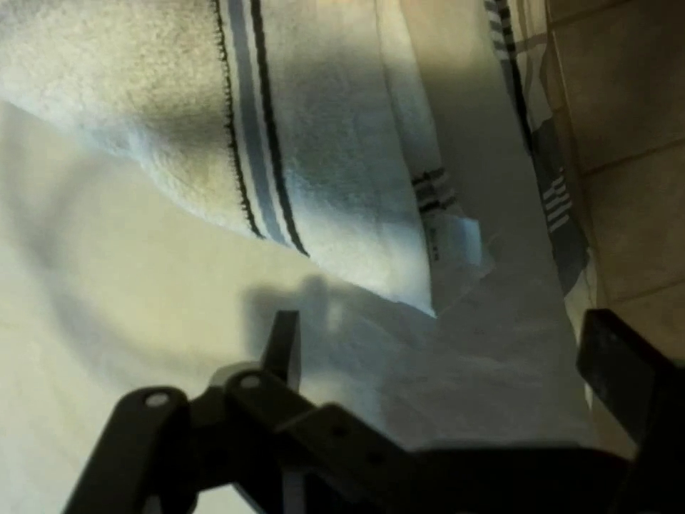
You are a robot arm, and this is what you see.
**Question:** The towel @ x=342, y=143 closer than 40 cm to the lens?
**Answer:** yes

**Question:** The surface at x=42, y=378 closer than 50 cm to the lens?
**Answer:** yes

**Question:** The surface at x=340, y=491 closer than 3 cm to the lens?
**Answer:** no

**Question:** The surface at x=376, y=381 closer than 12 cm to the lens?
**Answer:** no

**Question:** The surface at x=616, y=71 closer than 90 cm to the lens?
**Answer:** no

